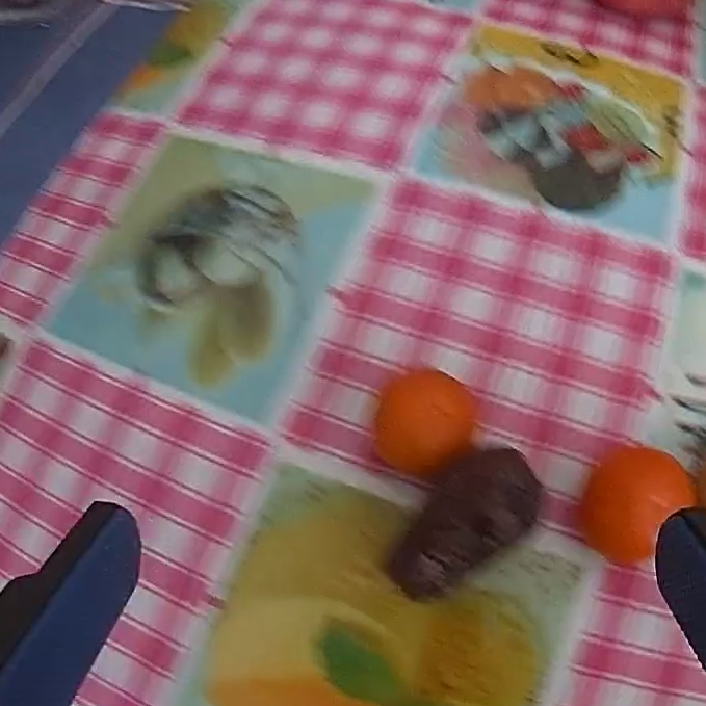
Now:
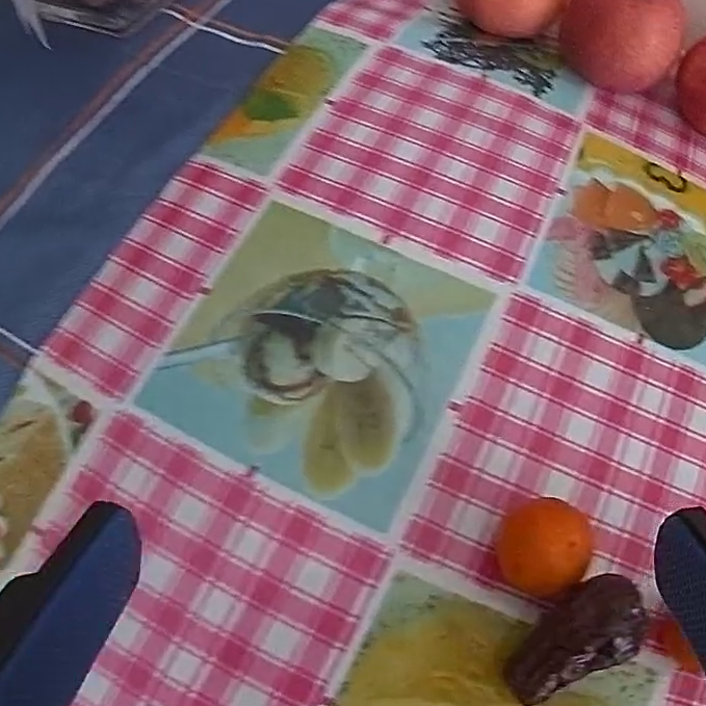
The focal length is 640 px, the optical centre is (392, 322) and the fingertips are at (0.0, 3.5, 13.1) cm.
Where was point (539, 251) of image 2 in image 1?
[424, 136]
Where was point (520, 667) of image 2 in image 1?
[401, 554]
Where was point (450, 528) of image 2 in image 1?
[330, 413]
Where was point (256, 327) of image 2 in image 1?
[149, 246]
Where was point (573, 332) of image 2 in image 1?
[462, 208]
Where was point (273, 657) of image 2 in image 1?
[161, 556]
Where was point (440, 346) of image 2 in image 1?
[321, 239]
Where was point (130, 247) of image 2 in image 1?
[46, 198]
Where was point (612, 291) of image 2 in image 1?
[505, 164]
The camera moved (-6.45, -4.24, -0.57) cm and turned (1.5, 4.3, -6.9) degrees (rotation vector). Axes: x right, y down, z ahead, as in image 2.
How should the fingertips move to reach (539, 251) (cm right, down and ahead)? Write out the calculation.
Match in image 1: (424, 136)
Lens distortion: small
Corrected for the turn = (424, 136) rotated by (-1.5, -4.3, 6.9) degrees = (397, 157)
Disparity in x = 397 − 539 = -142 px
Pixels from centre = 397 − 392 = 5 px
Depth = (focal length × move right − pixels from centre × move ahead) ÷ disparity = (640 × (-6.45) − 5 × (-0.57)) ÷ (-142) = (-4128 − (-2.85)) ÷ (-142) = -4125.15 ÷ (-142) = 29.1 cm
Right of the camera = (x − centre x) × depth ÷ focal length = (539 − 392) × 29.1 ÷ 640 = 6.7 cm
Down from the camera = (y − centre y) × depth ÷ focal length = (251 − 322) × 29.1 ÷ 640 = -3.2 cm
From the fingertips = (right, down, depth) − fingertips = (6.7, -3.2, 29.1) − (0.0, 3.5, 13.1) = (6.7, -6.7, 16.0) cm
Between the fingers? no
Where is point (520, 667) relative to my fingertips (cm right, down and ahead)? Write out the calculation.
Match in image 1: (401, 554)
Lens distortion: too large to triangulate
Depth by eye ≈ 19.0 cm
Right of the camera ≈ 4.3 cm
Down from the camera ≈ 11.6 cm
From the fingertips = (right, down, depth) − fingertips = (4.3, 11.6, 19.0) − (0.0, 3.5, 13.1) = (4.3, 8.1, 5.9) cm
Between the fingers? no
